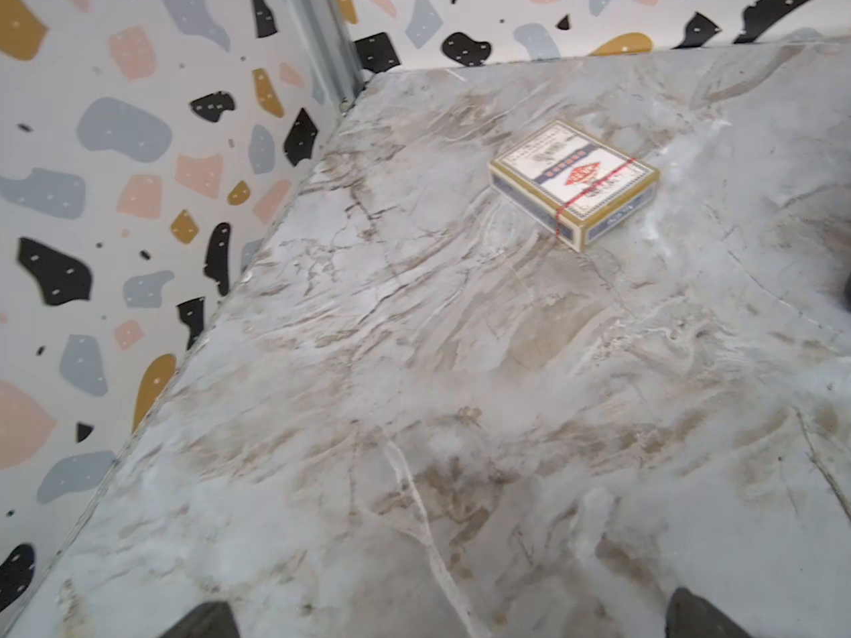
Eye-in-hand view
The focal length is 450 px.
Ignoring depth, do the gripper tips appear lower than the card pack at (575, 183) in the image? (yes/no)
Yes.
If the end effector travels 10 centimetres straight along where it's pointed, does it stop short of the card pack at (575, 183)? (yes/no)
Yes.
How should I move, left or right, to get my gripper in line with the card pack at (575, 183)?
right
